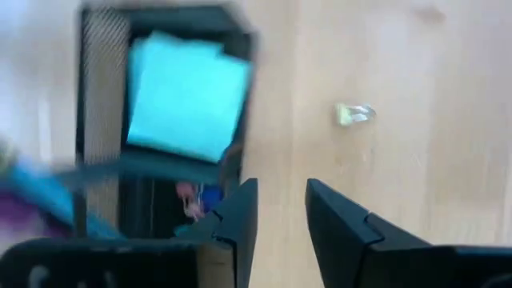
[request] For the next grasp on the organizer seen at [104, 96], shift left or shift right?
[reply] left
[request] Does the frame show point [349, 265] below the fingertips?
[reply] yes
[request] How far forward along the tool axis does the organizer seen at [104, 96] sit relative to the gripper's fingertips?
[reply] approximately 11.3 cm
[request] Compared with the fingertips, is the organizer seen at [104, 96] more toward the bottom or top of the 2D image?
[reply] top
